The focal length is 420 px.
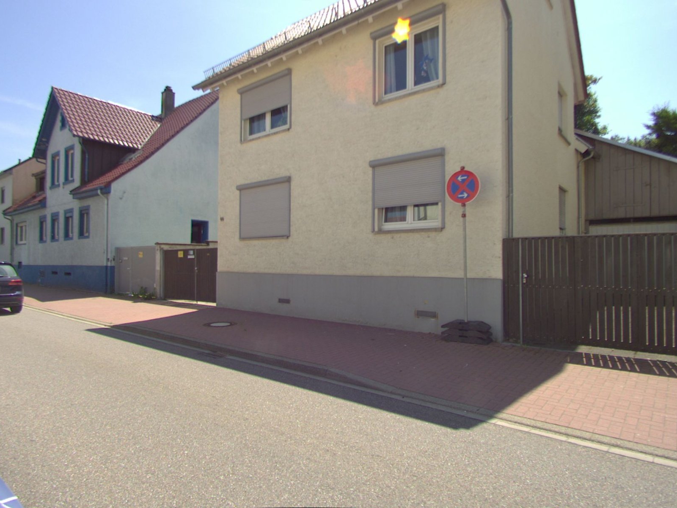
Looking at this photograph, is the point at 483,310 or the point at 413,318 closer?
the point at 483,310

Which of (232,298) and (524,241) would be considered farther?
(232,298)

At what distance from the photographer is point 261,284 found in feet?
36.8

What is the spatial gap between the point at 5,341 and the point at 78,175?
13898 mm

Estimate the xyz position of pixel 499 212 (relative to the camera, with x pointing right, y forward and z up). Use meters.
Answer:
(2.79, 7.60, 0.70)

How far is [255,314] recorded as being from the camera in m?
11.1

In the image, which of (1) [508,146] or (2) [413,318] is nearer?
(1) [508,146]

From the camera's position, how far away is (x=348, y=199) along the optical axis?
9604 millimetres

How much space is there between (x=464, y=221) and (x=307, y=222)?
152 inches

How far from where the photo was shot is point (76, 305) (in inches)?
553

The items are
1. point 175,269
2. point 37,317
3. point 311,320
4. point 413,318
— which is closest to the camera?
point 413,318

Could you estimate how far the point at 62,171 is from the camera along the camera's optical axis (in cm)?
2028

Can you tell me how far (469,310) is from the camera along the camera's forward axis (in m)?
7.84

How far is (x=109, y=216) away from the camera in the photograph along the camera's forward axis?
671 inches

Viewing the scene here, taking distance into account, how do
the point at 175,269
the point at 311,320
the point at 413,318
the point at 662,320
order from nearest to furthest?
the point at 662,320, the point at 413,318, the point at 311,320, the point at 175,269

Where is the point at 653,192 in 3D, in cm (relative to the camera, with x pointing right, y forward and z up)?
(936, 1328, 178)

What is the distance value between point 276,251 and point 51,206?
17076 mm

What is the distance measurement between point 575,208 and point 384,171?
7.22m

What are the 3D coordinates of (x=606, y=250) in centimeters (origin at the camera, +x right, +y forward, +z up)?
(401, 666, 5)

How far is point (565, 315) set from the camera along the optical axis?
703 centimetres

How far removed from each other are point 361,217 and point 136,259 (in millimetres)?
10800

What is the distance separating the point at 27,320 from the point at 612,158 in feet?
58.4

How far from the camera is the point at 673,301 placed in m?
6.24
